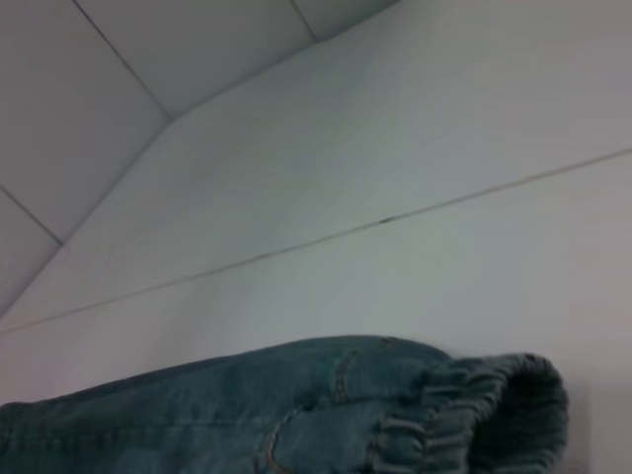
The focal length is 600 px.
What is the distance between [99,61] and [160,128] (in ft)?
0.552

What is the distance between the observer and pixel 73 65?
1.094 meters

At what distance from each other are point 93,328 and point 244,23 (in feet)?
2.086

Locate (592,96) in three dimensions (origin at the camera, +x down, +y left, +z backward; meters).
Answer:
(-0.108, -0.203, -0.453)

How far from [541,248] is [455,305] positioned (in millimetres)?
62

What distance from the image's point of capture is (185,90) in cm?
119.9

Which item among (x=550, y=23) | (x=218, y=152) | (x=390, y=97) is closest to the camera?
(x=550, y=23)

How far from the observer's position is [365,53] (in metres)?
0.857

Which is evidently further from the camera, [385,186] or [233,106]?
[233,106]

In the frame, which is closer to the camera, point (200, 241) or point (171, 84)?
point (200, 241)

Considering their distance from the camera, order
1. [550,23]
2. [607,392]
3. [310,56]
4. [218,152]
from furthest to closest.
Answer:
[310,56] > [218,152] > [550,23] > [607,392]

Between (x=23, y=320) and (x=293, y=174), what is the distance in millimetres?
458

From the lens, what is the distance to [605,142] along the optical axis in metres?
0.404

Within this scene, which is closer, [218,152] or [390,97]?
[390,97]

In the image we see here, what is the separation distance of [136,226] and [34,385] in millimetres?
283

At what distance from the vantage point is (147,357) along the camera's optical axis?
0.547 metres

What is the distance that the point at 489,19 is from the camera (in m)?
0.683

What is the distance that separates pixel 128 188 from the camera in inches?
41.75

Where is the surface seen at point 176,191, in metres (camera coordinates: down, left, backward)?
(-0.072, 0.215, -0.887)

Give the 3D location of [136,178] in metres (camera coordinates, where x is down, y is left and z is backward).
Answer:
(-0.110, 0.331, -1.077)

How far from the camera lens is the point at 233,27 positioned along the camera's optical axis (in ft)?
3.538

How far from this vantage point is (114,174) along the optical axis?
112.5 cm

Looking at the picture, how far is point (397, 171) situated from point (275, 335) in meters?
0.191
